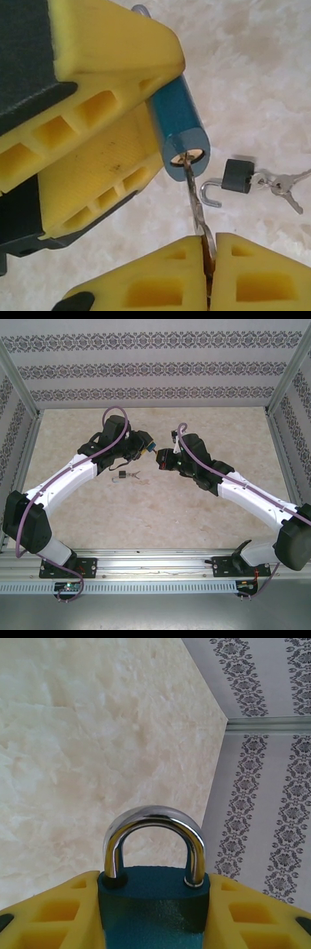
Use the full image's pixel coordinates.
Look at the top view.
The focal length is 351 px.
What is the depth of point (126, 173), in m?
0.125
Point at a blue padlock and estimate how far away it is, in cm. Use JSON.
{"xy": [176, 123], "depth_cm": 9.5}
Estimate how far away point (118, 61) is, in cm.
8.4
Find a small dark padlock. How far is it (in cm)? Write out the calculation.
Position in the image: (238, 174)
Endpoints: (234, 191), (241, 160)
Span in pixels = √((241 − 234)² + (191 − 160)²) = 32 px
True span ≈ 3.2 cm
Depth = focal length × true span ÷ span in pixels = 351 × 3.2 ÷ 32 = 35.1 cm
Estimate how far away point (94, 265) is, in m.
0.446
